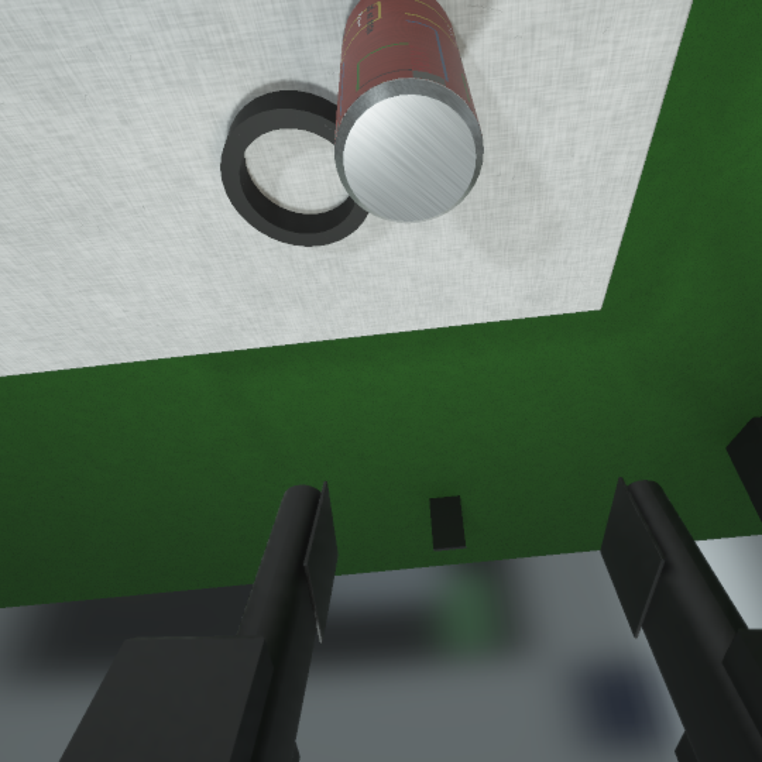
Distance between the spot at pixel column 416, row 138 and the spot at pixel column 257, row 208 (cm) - 17.7 centimeters
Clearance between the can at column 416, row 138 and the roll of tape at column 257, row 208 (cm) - 1.5 centimeters
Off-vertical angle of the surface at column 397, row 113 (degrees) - 90 deg
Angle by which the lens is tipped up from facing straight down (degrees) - 54 deg
